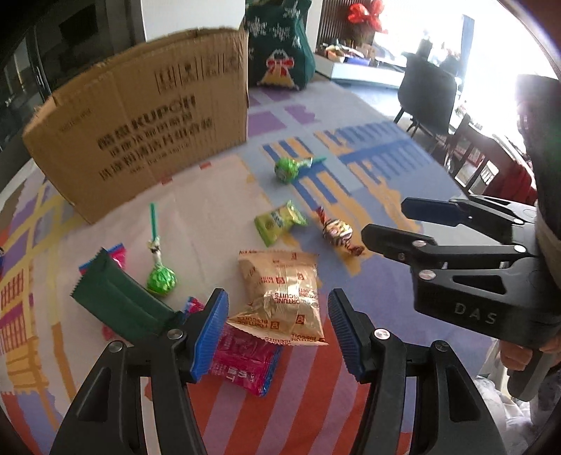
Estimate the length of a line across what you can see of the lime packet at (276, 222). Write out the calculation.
True size: about 4.2 cm
Opposite edges: (258, 233), (298, 210)
Size in pixels = sqrt((298 - 258)^2 + (233 - 210)^2) = 46 px
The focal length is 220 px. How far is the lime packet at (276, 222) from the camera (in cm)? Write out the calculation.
Distance = focal length * true size / size in pixels = 220 * 4.2 / 46 = 20.1 cm
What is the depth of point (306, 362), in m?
0.145
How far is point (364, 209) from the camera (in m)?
0.218
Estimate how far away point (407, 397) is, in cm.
12.6
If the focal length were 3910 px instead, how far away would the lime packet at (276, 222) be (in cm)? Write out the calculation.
Distance = focal length * true size / size in pixels = 3910 * 4.2 / 46 = 357.0 cm
